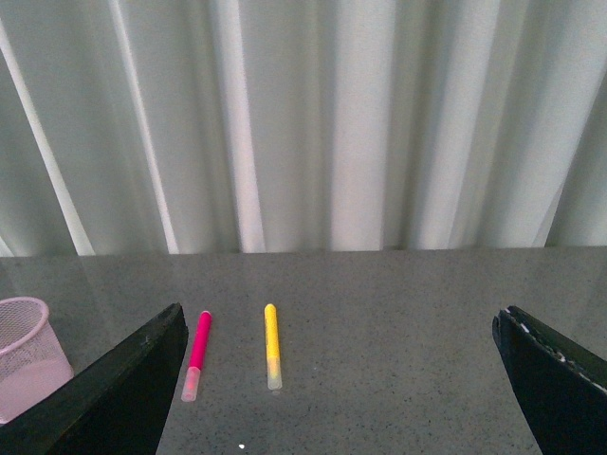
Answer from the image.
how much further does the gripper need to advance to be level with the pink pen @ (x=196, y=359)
~232 millimetres
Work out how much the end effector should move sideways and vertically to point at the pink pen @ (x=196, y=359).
135 millimetres to the left, 282 millimetres down
